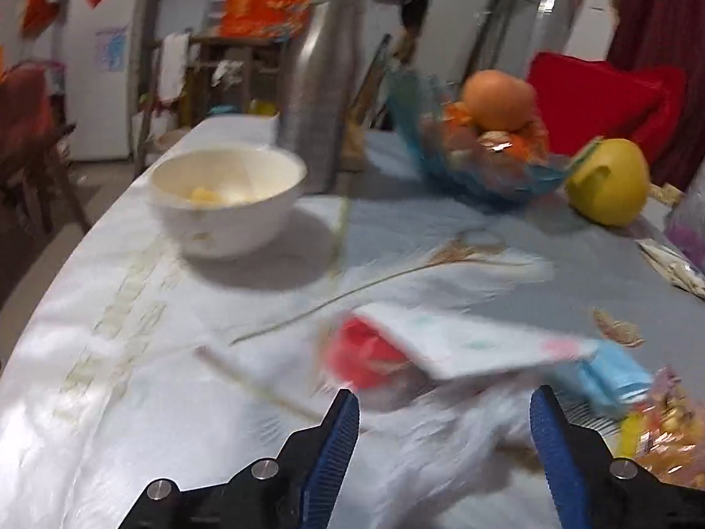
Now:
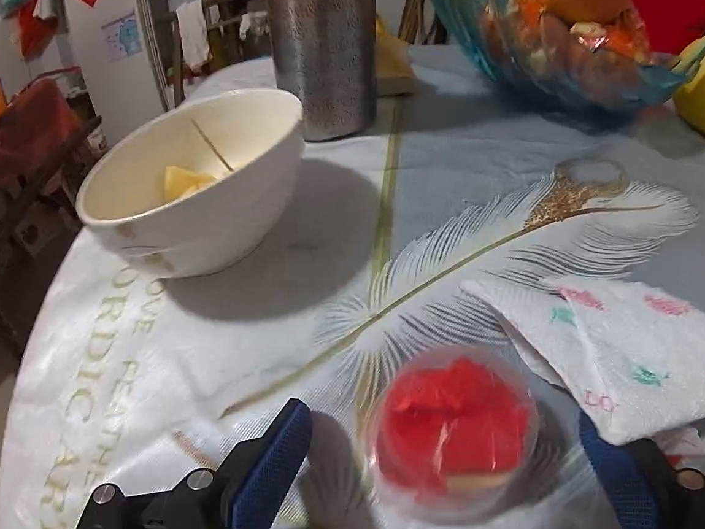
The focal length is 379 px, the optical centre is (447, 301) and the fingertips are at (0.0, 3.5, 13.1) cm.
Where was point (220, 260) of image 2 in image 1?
[237, 251]
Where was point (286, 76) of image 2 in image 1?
[285, 143]
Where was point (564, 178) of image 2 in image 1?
[456, 240]
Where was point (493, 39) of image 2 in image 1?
[426, 140]
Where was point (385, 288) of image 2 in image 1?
[336, 288]
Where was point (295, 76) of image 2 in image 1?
[290, 144]
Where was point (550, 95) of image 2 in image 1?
[459, 184]
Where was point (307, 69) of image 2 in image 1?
[299, 140]
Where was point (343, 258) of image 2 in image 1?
[311, 268]
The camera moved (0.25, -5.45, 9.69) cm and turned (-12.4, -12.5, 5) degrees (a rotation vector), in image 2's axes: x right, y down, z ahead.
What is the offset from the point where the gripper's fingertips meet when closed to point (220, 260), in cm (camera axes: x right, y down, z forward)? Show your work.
Same point in image 1: (237, 251)
Lens distortion: large, but it mostly cancels out here
Corrected for the turn = (237, 251) rotated by (12.4, 12.5, -5) degrees = (321, 187)
Shift in x = 321 - 220 = 101 px
Pixels from centre = 321 - 447 = -126 px
Depth = (focal length * move right - pixels from centre * move ahead) / shift = (379 * 0.25 - (-126) * 9.69) / 101 = (94.75 - (-1220.94)) / 101 = 1315.69 / 101 = 13.0 cm
Right of the camera ≈ -9.0 cm
Down from the camera ≈ -1.6 cm
From the fingertips = (right, down, depth) - fingertips = (-9.0, -1.6, 13.0) - (0.0, 3.5, 13.1) = (-9.0, -5.1, -0.1) cm
Would closing now pinch that exact spot? no
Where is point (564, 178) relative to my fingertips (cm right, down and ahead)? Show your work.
Same point in image 1: (456, 240)
Lens distortion: too large to triangulate
Depth ≈ 21.5 cm
Right of the camera ≈ 7.1 cm
Down from the camera ≈ -7.5 cm
From the fingertips = (right, down, depth) - fingertips = (7.1, -7.5, 21.5) - (0.0, 3.5, 13.1) = (7.1, -11.0, 8.4) cm
Would closing now pinch that exact spot? no
